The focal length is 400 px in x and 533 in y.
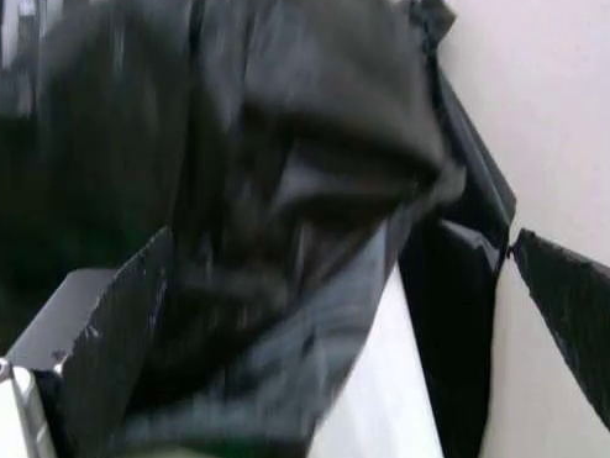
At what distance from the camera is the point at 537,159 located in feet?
1.278

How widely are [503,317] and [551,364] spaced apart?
0.169 feet

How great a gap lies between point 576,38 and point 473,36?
0.298 ft

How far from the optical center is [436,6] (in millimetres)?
417

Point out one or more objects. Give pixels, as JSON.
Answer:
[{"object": "bin", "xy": [366, 428]}]

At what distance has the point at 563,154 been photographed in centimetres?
37.9

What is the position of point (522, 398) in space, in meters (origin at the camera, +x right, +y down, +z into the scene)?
(0.213, 0.125, 0.393)

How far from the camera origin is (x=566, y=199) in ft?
1.240

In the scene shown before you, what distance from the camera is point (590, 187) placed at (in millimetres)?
369

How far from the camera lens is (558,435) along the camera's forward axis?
37.7cm

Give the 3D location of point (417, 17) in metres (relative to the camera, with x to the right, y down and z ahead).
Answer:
(0.116, -0.164, 0.416)

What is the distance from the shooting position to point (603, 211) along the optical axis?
1.194ft

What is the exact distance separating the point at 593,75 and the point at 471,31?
11.6 centimetres

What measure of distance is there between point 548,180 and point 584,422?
17.1 centimetres

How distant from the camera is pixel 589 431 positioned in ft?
1.203
